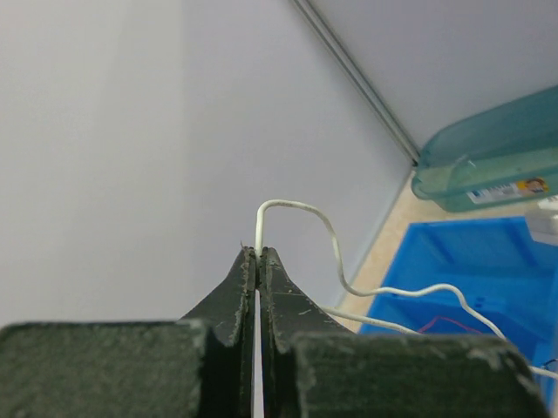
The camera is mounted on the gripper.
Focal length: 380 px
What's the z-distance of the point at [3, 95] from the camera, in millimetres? That's 557 millimetres.
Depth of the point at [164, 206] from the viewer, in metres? 0.692 metres.
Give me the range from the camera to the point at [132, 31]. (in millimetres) Estimated at 677 millimetres.
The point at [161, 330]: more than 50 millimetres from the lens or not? Nope.
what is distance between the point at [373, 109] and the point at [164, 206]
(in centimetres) Around 62.4 centimetres, point to point.
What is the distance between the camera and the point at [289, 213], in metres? 0.847 metres.
